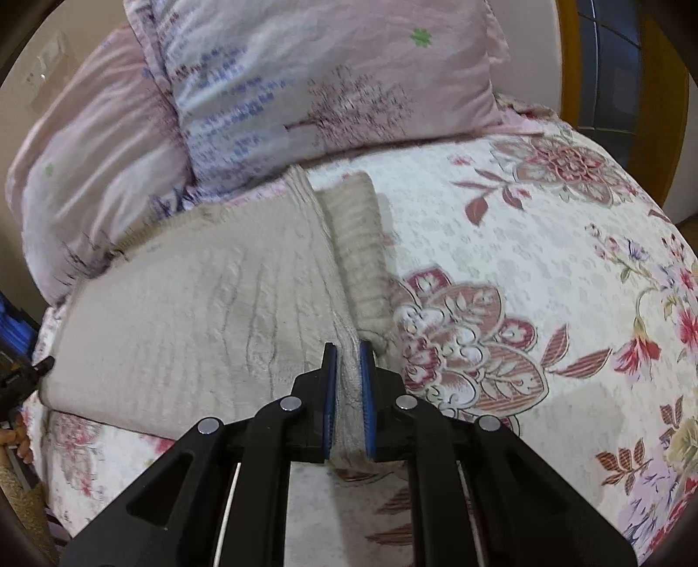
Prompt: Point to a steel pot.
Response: I can't spot any steel pot.

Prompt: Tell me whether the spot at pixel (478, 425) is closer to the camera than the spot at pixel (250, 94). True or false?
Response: true

